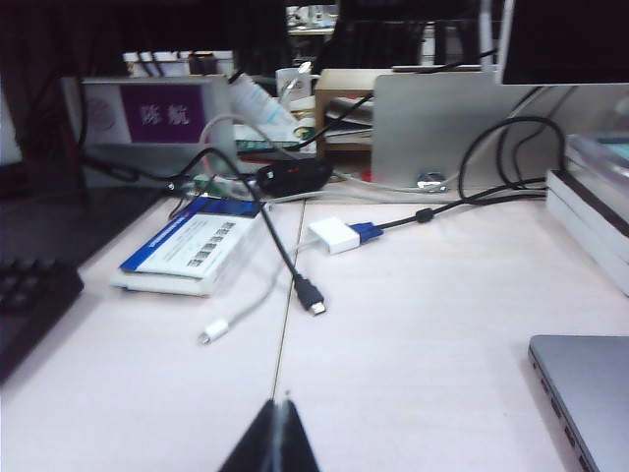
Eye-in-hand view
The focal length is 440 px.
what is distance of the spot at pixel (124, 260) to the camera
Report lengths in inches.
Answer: about 19.2 inches
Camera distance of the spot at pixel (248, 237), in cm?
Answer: about 49.6 centimetres
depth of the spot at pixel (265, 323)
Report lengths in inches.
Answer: about 15.3 inches
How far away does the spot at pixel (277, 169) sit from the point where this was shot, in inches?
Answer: about 24.8 inches
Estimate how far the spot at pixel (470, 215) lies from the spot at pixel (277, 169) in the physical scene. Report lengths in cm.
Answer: about 26.8 centimetres
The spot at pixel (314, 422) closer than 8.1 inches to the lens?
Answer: no
